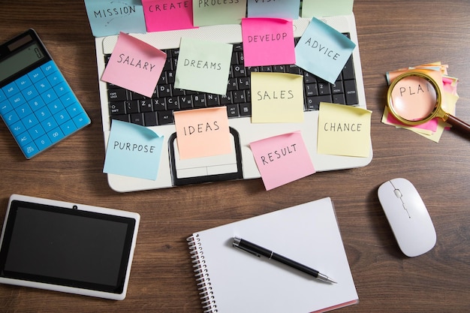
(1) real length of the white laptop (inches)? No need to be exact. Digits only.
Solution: 14
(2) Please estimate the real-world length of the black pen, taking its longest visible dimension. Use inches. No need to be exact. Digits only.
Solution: 6
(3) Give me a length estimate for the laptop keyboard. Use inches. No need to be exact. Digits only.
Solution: 14
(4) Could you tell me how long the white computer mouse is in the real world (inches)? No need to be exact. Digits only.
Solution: 4
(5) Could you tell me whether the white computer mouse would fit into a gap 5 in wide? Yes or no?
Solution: Yes.
